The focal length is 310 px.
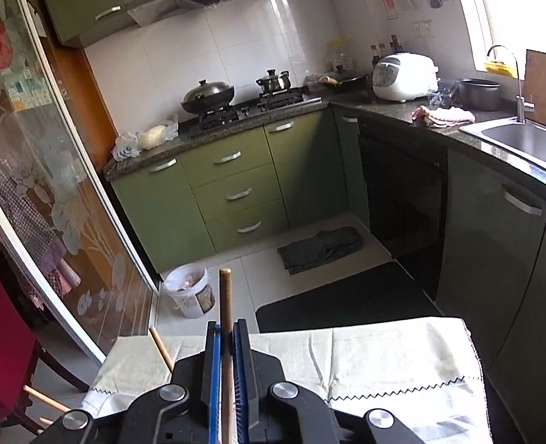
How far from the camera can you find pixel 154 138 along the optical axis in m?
1.651

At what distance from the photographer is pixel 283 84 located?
172.8 cm

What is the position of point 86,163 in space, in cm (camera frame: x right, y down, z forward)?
(-89.8, -31.6, 130.8)

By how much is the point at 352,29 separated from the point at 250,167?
4.010 feet

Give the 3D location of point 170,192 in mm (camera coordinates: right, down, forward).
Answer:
(-546, -167, 1599)

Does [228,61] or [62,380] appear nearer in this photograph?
[62,380]

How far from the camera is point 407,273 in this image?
1.417m

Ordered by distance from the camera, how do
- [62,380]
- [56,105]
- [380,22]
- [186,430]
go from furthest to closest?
[380,22], [62,380], [56,105], [186,430]

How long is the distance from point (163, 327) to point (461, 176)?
5.018ft

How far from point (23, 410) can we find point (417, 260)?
172.1 cm

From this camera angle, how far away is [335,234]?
6.051 ft

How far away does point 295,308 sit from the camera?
1.439 metres

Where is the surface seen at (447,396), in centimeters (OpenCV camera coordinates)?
(22.7, 20.0, 29.2)

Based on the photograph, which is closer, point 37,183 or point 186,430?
point 186,430

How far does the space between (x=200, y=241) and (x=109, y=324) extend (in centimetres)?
81.8

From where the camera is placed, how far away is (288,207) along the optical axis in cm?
182.4

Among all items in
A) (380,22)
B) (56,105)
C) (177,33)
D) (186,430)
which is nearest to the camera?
(186,430)

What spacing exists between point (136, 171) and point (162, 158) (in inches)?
6.14

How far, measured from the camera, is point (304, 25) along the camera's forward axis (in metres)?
1.855

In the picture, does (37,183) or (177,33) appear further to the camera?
(177,33)

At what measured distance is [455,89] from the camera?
41.63 inches

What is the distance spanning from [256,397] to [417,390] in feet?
1.119

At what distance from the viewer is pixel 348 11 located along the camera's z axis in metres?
1.685
